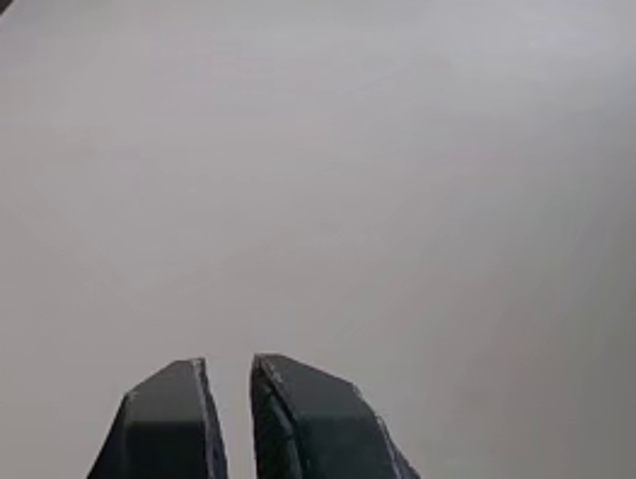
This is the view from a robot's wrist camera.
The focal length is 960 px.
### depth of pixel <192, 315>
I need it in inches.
5.9

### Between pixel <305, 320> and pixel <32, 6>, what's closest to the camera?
pixel <305, 320>

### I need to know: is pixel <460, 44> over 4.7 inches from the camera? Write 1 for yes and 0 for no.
1

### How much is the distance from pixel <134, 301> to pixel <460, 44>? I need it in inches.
4.3

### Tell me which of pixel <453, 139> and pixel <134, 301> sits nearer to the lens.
pixel <134, 301>

